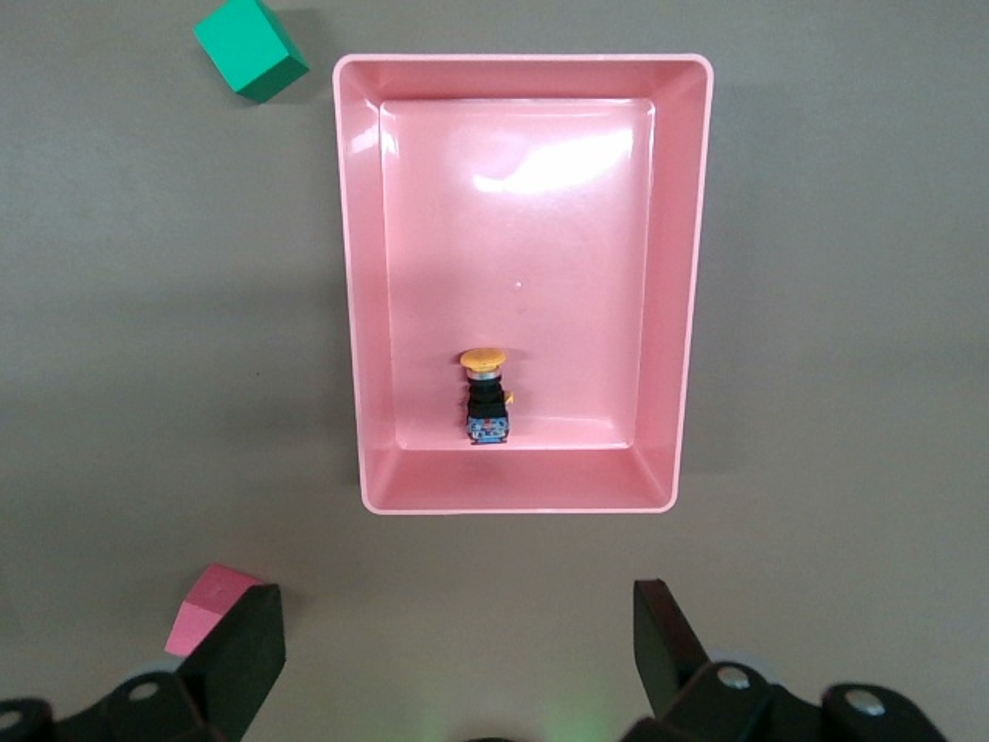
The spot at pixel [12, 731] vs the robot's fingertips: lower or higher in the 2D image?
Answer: lower
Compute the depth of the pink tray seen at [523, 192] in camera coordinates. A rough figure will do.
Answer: 490 mm
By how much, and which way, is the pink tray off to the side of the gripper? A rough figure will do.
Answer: 35 mm right
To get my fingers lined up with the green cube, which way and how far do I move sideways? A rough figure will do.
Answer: 163 mm left
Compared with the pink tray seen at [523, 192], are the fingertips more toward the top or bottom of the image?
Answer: bottom
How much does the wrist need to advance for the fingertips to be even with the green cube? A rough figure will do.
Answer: 283 mm
